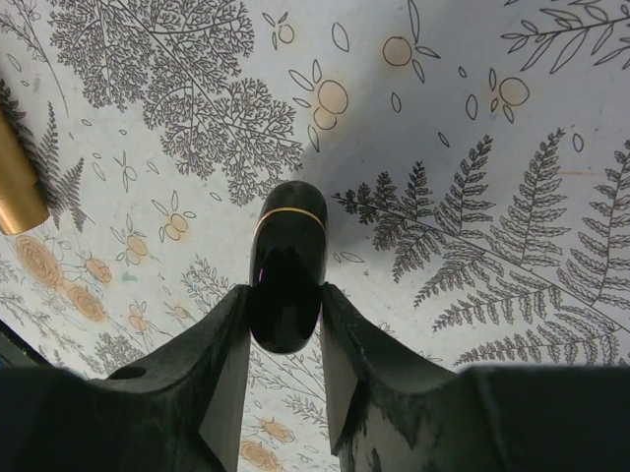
The z-distance from the camera to point column 556, row 244 is 135 millimetres.
The camera depth at point column 252, row 293 is 128 millimetres.
Between point column 14, row 393 and point column 437, row 201, the one that lies farther from the camera is point column 437, row 201.
A string stretched from point column 151, row 142 to point column 179, row 26 would measure 51 millimetres.
